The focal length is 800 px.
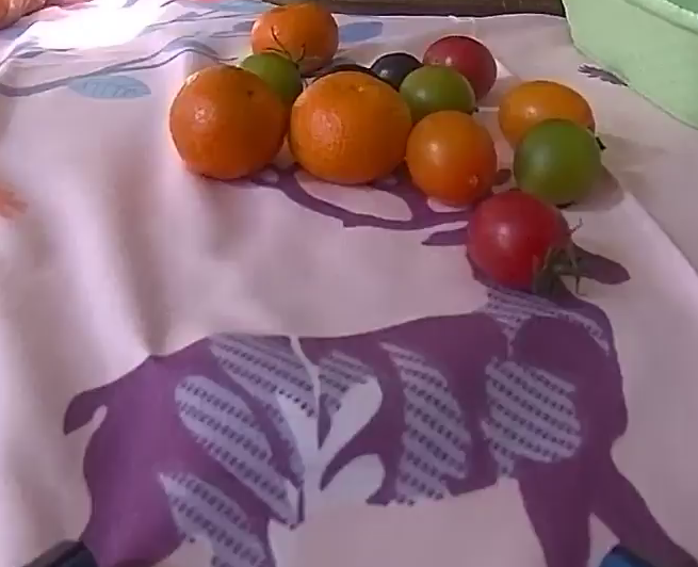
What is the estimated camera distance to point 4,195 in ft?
0.817

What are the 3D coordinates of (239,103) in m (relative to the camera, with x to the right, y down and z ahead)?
(-0.035, -0.057, 0.247)

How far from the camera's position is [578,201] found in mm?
260

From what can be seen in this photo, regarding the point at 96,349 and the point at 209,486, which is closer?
the point at 209,486

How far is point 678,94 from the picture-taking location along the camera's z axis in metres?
0.320

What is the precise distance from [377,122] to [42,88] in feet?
0.560

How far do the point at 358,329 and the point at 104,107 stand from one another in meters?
0.172

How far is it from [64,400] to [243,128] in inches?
4.27

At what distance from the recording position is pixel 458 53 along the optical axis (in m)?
0.311

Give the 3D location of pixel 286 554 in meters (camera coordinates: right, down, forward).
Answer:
(-0.013, 0.053, 0.150)

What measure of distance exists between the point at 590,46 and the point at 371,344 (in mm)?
261

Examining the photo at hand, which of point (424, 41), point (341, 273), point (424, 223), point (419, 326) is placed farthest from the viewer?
point (424, 41)

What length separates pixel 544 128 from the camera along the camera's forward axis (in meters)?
0.255

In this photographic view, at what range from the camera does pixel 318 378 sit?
0.181 metres

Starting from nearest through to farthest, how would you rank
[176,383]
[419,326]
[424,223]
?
[176,383], [419,326], [424,223]

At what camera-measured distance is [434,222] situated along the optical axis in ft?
0.805

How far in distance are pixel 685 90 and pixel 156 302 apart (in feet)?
0.791

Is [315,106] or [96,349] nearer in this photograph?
[96,349]

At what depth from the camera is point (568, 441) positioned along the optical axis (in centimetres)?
17.6

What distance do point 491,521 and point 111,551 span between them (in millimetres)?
79

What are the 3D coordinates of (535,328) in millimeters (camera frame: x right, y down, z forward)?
(48, 11, 202)

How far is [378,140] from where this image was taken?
0.250 meters

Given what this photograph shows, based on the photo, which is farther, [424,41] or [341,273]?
[424,41]
